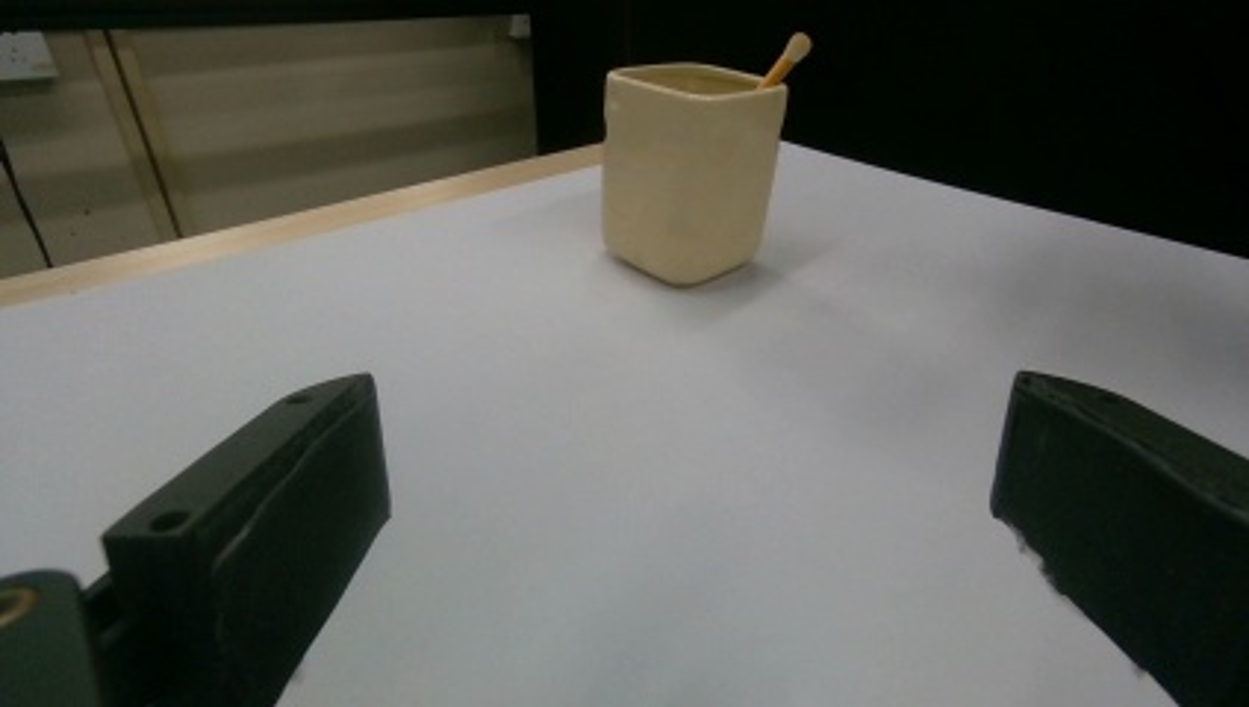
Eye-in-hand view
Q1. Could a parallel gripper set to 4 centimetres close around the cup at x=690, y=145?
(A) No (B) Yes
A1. A

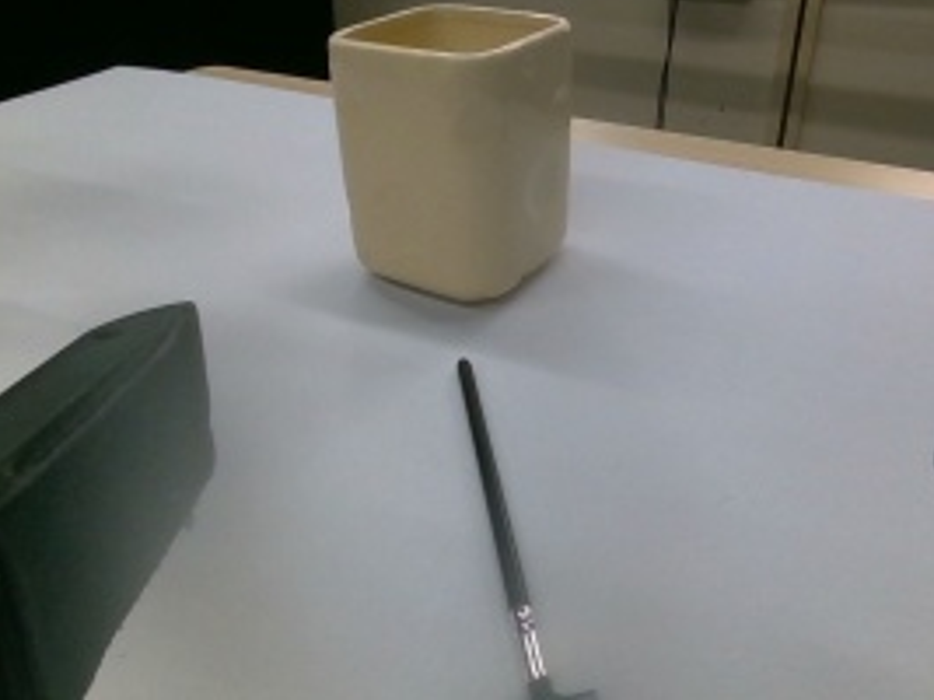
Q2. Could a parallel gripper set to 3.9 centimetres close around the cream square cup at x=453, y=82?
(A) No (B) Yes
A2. A

